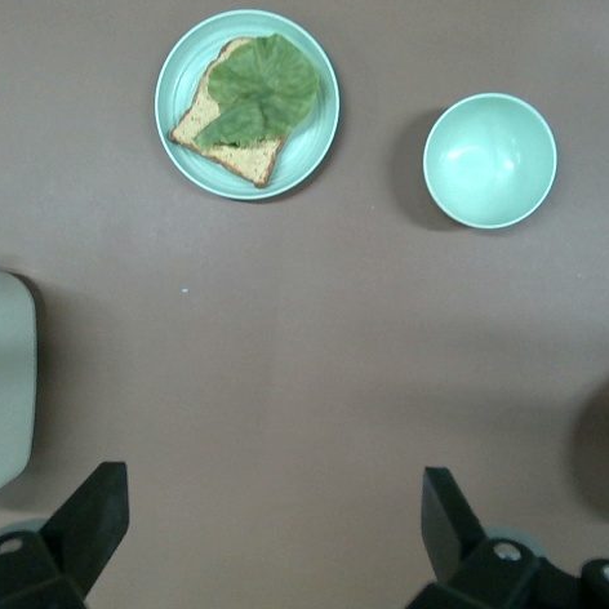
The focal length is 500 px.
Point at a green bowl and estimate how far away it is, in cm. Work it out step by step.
Pixel: (490, 160)
Opposite edges: (489, 93), (489, 229)
Size in pixels = 229 - 93 = 136 px
Physical size ≈ 14.0 cm
Depth = focal length * physical size / size in pixels = 500 * 14.0 / 136 = 51.5 cm
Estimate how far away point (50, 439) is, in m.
0.590
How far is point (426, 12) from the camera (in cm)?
54.8
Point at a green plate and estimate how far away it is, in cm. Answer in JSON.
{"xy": [176, 85], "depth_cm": 55.2}
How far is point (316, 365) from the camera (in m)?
0.577
